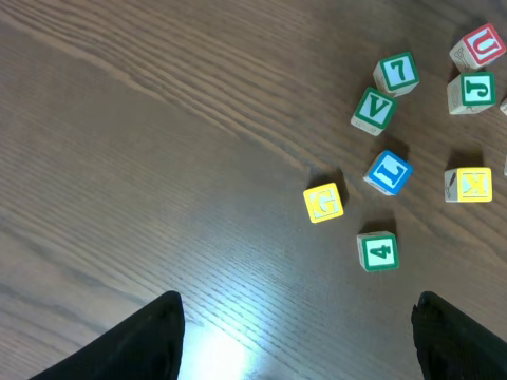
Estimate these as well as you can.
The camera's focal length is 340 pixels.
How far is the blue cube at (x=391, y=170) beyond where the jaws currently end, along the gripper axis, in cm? 21.1 centimeters
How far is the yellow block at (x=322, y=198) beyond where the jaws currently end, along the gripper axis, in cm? 20.1 centimeters
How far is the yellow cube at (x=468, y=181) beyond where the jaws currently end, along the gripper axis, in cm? 20.5 centimeters
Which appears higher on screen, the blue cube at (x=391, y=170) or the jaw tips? The blue cube at (x=391, y=170)
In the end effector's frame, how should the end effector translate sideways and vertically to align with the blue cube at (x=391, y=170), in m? Right 0.085 meters, down 0.046 meters
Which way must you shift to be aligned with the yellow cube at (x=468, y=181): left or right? Right
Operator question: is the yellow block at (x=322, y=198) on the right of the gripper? Yep
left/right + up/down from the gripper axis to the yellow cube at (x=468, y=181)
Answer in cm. Right 15.2 centimeters, down 5.3 centimeters
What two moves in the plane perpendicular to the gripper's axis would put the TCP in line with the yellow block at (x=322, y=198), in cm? Right 2.4 centimeters, down 6.9 centimeters
